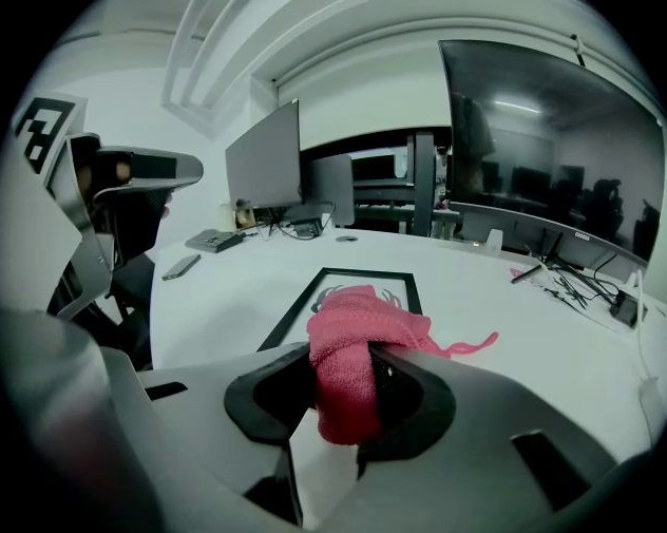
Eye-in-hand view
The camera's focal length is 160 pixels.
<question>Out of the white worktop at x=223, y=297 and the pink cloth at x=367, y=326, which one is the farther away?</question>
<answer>the white worktop</answer>
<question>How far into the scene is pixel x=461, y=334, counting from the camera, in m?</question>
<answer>0.129 m</answer>
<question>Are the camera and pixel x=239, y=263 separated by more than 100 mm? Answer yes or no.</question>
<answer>yes</answer>
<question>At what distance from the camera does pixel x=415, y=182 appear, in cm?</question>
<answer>60.5 cm</answer>
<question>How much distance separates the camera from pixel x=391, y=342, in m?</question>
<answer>0.091 m</answer>
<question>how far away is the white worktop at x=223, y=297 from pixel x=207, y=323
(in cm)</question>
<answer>6.3 cm</answer>
